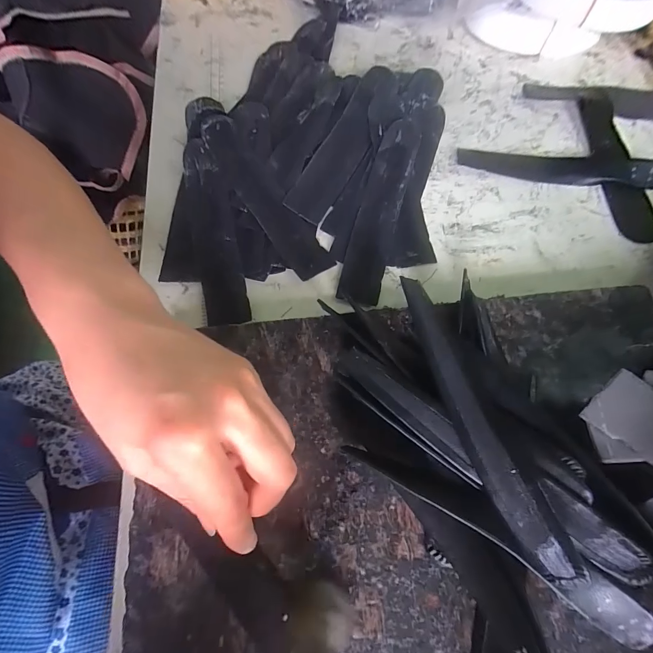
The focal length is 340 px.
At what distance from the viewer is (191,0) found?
457 mm

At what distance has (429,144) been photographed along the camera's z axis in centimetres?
32.3

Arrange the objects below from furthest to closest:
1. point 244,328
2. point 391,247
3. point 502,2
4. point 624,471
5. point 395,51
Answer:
point 395,51 > point 502,2 > point 391,247 > point 244,328 > point 624,471

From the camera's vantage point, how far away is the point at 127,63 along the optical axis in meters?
0.662

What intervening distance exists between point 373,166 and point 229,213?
0.133m

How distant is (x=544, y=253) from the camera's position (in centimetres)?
28.1

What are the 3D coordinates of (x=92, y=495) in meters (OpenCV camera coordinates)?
(-0.192, 0.140, 0.282)

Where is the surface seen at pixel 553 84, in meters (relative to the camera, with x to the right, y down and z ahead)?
(0.229, -0.243, 0.351)

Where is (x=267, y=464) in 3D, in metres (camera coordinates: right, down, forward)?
(-0.028, 0.068, 0.165)

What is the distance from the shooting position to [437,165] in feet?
1.060

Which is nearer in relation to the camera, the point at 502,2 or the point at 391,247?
the point at 391,247

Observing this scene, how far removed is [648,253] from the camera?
0.900 ft

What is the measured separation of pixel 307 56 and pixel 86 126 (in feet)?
1.736

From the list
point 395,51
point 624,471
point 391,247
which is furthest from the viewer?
point 395,51

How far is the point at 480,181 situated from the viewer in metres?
0.313

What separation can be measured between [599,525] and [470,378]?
3.57 inches

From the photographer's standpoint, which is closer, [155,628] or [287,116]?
[155,628]

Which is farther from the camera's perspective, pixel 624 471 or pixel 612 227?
pixel 612 227

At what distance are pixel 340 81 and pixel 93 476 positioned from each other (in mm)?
427

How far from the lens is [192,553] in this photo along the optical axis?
192mm

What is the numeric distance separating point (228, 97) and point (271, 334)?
0.301m

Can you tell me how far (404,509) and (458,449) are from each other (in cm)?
4.9

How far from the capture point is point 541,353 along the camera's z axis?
0.740 feet
